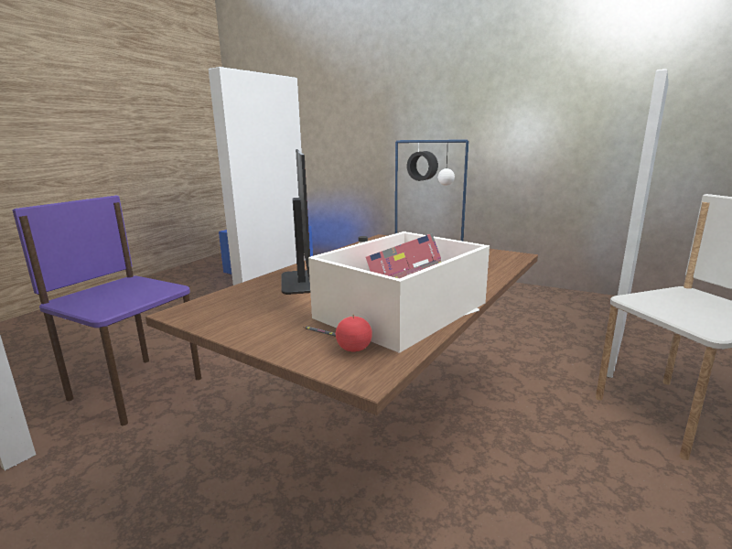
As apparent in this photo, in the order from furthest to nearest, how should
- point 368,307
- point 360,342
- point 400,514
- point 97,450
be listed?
point 97,450
point 400,514
point 368,307
point 360,342

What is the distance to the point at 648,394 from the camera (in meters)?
1.890

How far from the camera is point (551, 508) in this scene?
4.355 feet

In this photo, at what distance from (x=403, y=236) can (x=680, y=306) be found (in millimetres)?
1124

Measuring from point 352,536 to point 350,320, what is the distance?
70.6 centimetres

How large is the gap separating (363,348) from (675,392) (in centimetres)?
168.7

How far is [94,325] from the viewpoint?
1603 millimetres

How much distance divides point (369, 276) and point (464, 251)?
0.389 metres

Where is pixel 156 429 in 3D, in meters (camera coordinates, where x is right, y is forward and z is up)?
(-0.827, 1.718, -0.614)

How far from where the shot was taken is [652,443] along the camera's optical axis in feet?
5.237

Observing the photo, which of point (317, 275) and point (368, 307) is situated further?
point (317, 275)

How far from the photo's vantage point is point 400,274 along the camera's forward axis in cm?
116.6

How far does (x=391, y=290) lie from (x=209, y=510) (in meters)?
0.960

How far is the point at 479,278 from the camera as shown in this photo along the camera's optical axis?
1.197m

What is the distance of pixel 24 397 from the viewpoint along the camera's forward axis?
1948 millimetres

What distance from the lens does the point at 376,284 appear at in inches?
38.41

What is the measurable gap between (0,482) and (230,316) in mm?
1074

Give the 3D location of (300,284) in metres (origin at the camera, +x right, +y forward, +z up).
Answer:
(-0.213, 1.414, -0.031)

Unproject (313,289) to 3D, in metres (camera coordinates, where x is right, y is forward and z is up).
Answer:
(-0.138, 1.138, -0.040)

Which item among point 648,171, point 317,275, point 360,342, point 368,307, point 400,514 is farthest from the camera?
point 648,171

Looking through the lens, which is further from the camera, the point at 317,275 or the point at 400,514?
the point at 400,514

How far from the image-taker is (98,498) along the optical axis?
139.3 cm
